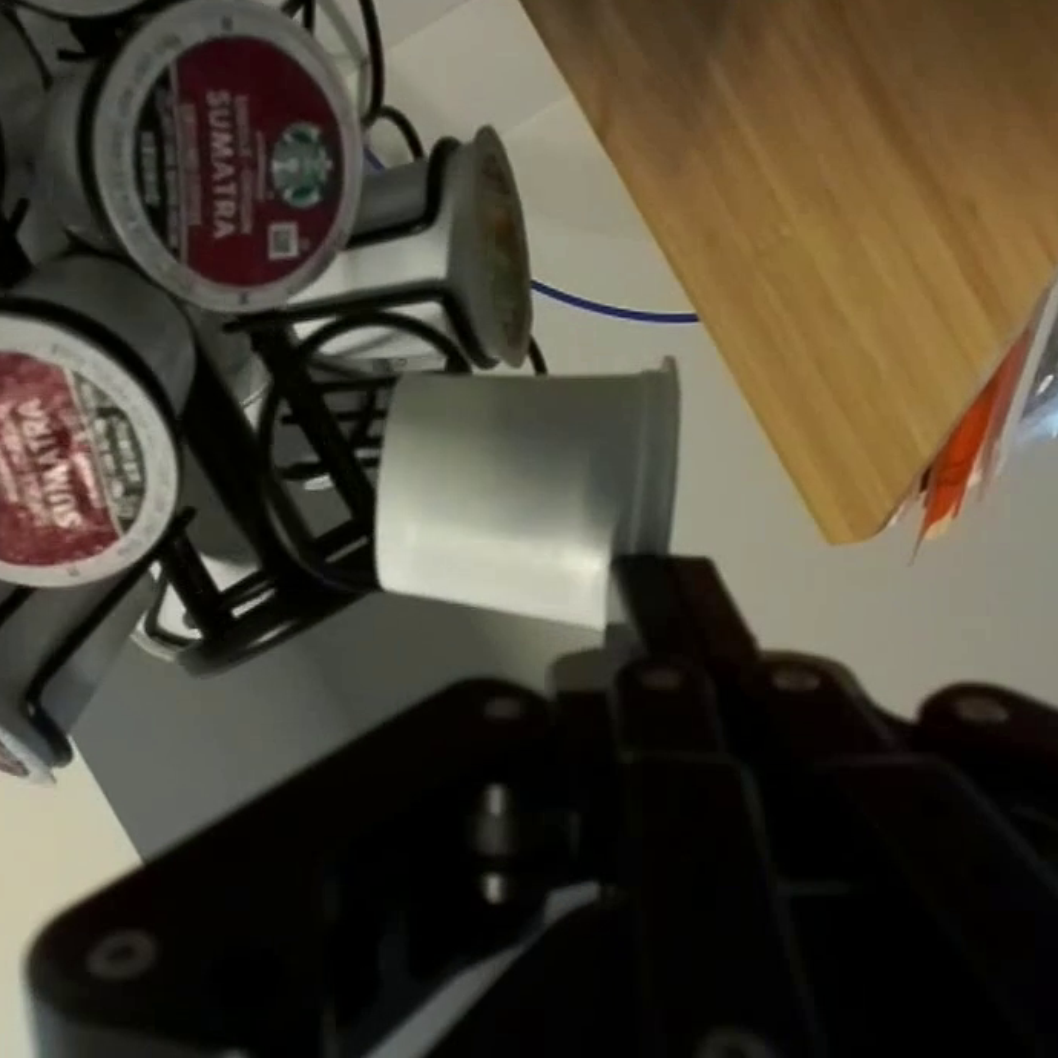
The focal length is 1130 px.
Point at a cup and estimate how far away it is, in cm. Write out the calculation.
Position in the image: (531, 457)
Endpoints: (378, 481), (674, 495)
Apparent size = √((674 - 378)² + (495 - 481)²) = 296 px
True size ≈ 4.7 cm
Depth = focal length · true size / apparent size = 1130 · 4.7 / 296 = 17.9 cm
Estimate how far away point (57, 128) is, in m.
0.183
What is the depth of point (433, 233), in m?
0.216
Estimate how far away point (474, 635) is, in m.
0.964
